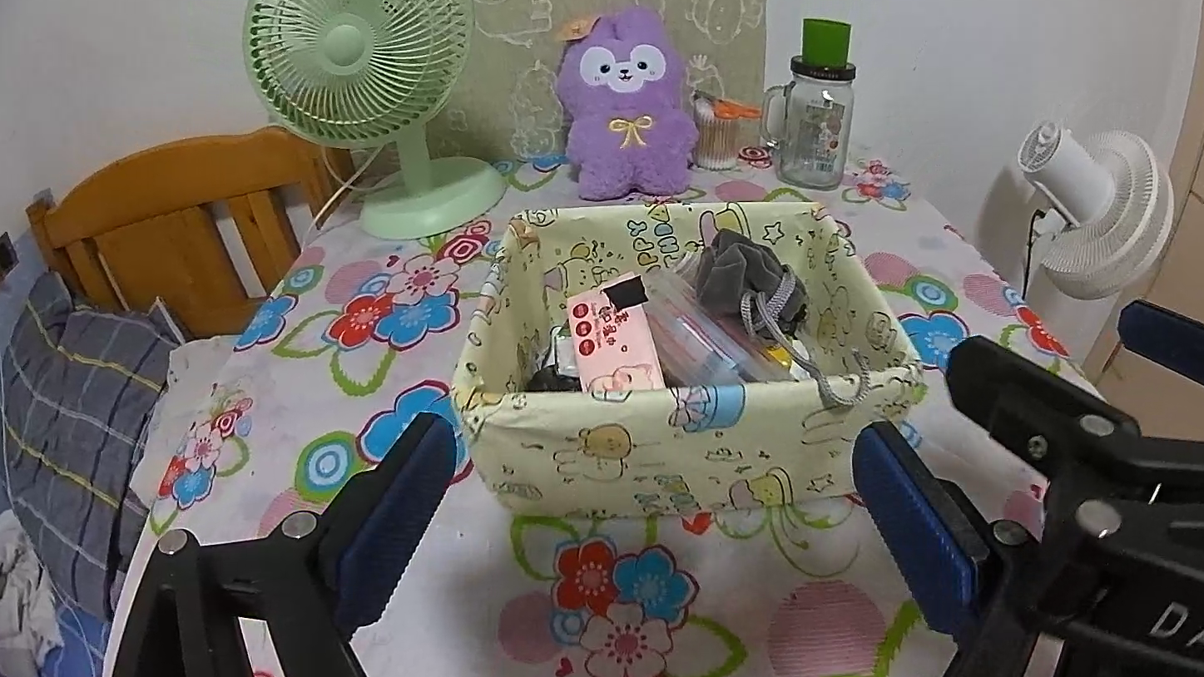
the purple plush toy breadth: 117 mm
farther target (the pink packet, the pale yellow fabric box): The pink packet
